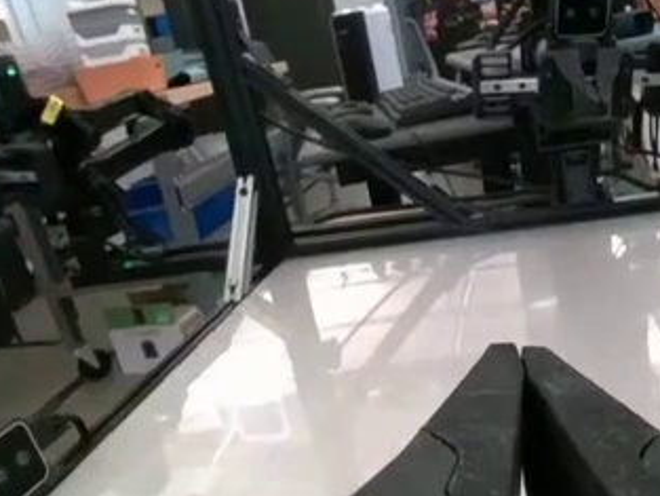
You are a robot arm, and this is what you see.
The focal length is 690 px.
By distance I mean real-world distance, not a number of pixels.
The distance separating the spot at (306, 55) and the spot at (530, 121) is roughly 296.5cm.
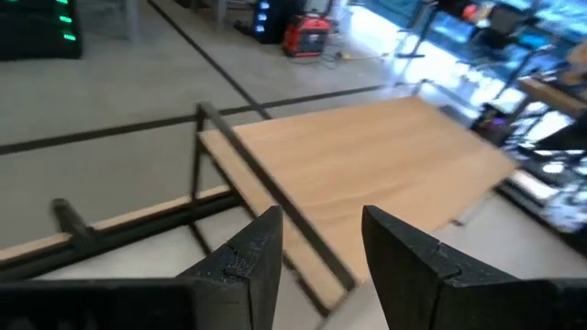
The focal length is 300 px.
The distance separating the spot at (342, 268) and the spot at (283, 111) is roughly 206.8cm.
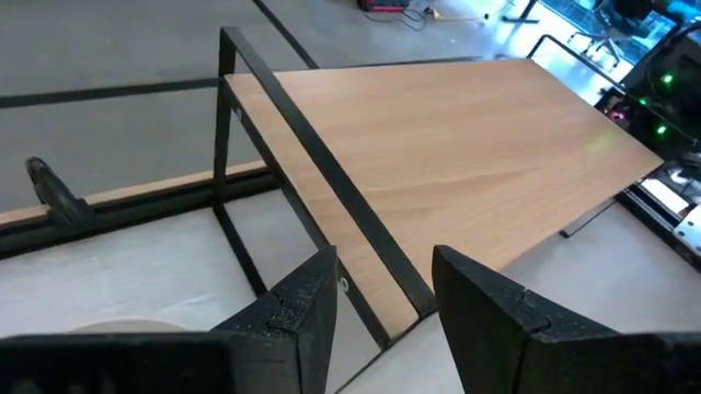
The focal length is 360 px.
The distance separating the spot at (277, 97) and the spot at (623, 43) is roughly 419.9cm.
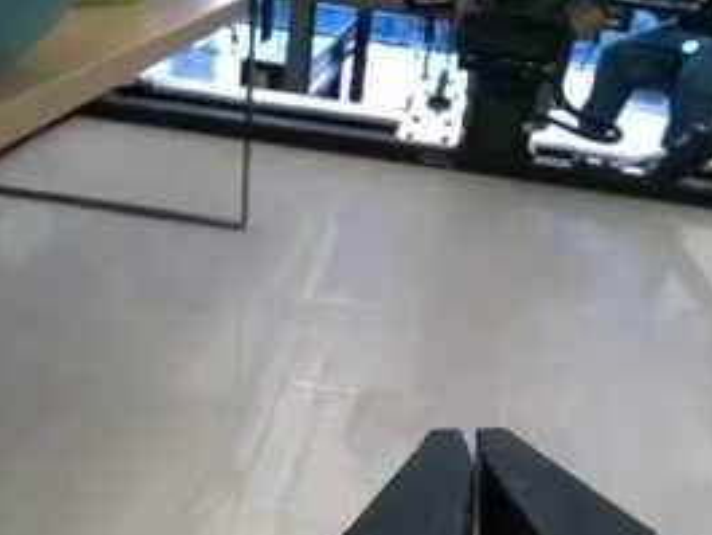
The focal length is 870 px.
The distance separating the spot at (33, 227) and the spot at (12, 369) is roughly 18.2cm.
